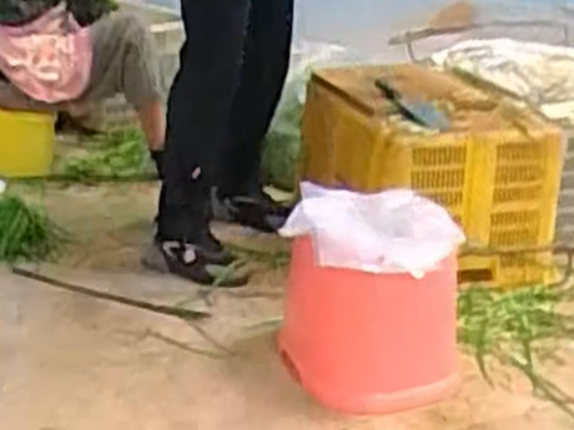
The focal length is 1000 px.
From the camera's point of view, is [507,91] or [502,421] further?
[507,91]

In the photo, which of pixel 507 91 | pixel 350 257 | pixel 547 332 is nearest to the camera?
pixel 350 257

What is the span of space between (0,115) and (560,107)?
1.45m

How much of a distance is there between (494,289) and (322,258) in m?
0.59

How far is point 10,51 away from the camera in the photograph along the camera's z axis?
101.35 inches

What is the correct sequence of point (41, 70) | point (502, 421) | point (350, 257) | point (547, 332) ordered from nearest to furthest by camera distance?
point (350, 257) < point (502, 421) < point (547, 332) < point (41, 70)

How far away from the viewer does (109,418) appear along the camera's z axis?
1642 mm

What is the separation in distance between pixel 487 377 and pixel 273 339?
0.42m

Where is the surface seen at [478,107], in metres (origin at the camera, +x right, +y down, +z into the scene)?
(0.377, -0.210, 2.068)

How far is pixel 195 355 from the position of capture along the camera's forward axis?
1.86 meters

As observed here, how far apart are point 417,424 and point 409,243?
0.990ft

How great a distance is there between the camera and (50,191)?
268.6 centimetres

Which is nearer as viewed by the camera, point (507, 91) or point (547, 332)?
point (547, 332)

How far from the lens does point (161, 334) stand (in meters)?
1.90

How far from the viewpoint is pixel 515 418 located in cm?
174.1

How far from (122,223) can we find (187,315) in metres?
0.61

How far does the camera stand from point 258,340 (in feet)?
6.36

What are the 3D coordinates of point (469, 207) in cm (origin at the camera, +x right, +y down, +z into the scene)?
(36.2, -1.2, 205.8)

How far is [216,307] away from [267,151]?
0.78 m

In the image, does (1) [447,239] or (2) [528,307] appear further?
(2) [528,307]

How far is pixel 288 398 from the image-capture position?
5.651 ft

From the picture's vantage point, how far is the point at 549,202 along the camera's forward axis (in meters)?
2.08

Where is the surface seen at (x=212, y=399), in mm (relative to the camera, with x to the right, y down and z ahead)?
(-132, 327, 1750)
